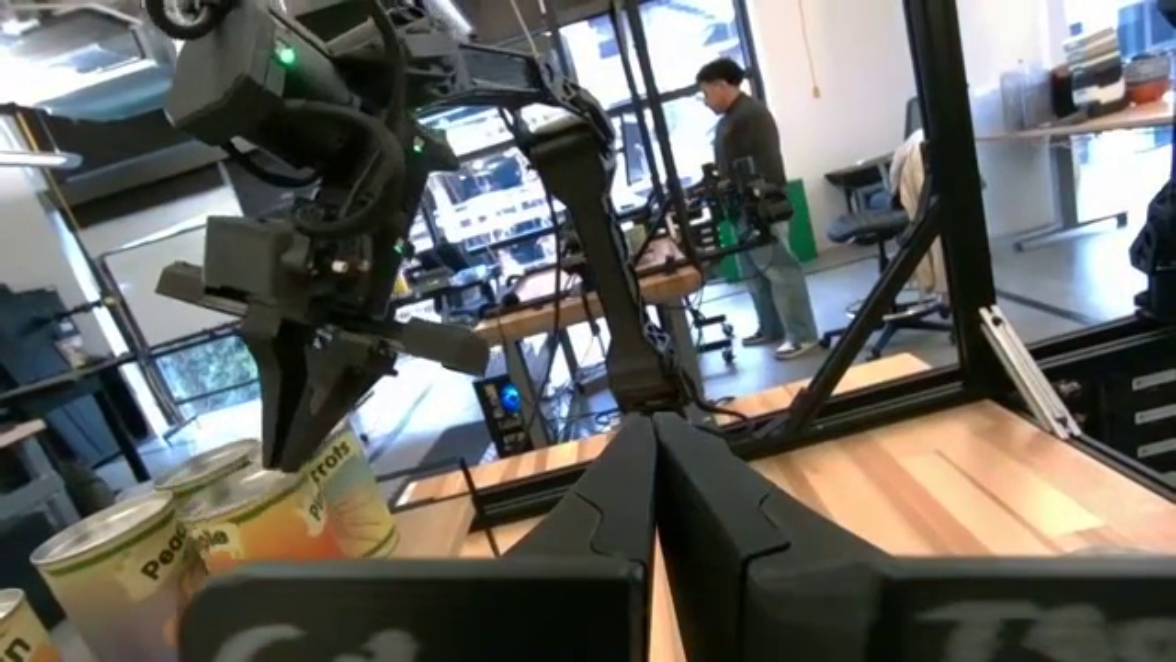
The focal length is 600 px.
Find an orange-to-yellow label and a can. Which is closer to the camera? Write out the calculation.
Orange-to-yellow label: at (340, 469), depth ~ 39.3 cm
Can: at (120, 569), depth ~ 31.9 cm
Depths: 31.9 < 39.3
Answer: can
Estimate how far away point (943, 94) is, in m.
0.58
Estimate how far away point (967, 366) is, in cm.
66.4
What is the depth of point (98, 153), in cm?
428.8
